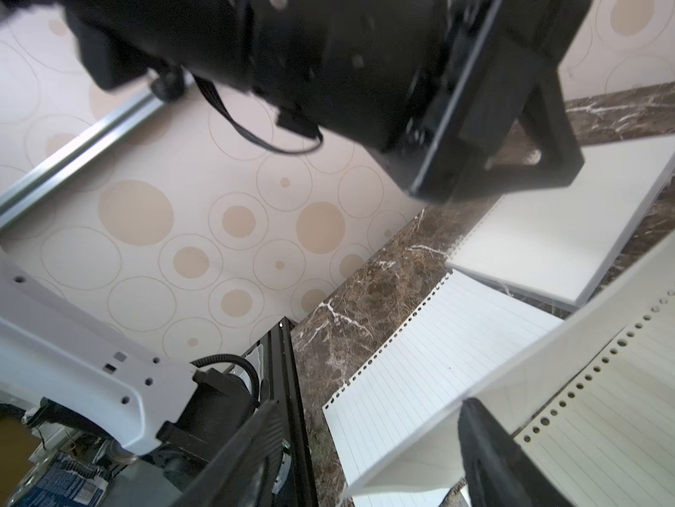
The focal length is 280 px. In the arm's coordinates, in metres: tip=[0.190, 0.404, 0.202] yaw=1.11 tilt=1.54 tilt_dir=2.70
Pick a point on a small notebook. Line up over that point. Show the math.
Small notebook: pixel (469, 326)
Spot straight below the gripper: below the picture
Error right in the picture ≈ 0.018 m
Error up in the picture ≈ 0.190 m
Picture right, in the arm's axes = (cos(yaw), sin(yaw)) = (cos(1.11), sin(1.11)) = (0.445, 0.896)
Picture up, in the arm's axes = (-sin(yaw), cos(yaw)) = (-0.896, 0.445)
Move = error right * picture right + error up * picture up = 0.018 * (0.445, 0.896) + 0.190 * (-0.896, 0.445) = (-0.162, 0.101) m
New position = tip + move = (0.190, 0.404) + (-0.162, 0.101) = (0.028, 0.505) m
Length of the move = sqrt((-0.162)^2 + 0.101^2) = 0.191 m
Lined up already (within 0.02 m)? 0.191 >= 0.02, so no
